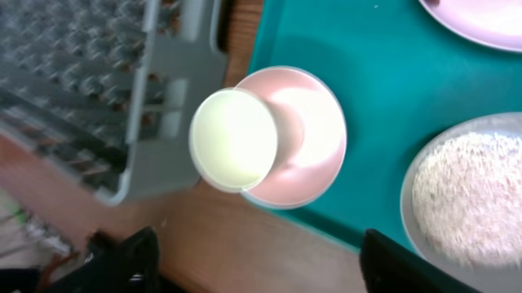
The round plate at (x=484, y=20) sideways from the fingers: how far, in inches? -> Right: 6.3 in.
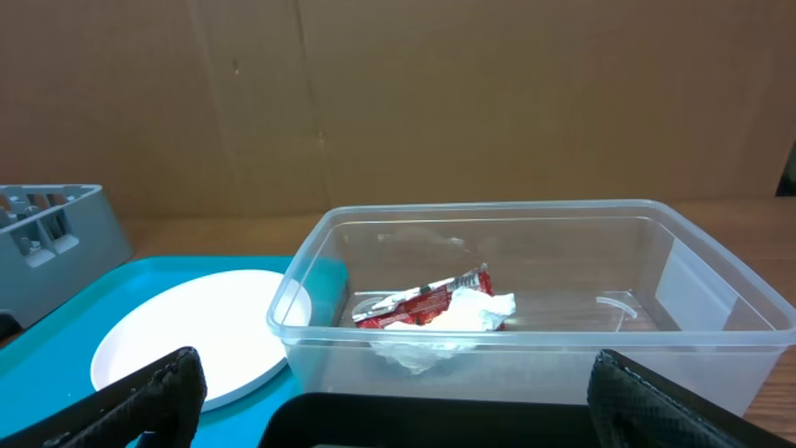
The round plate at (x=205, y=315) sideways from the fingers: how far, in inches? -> Left: 7.7 in.
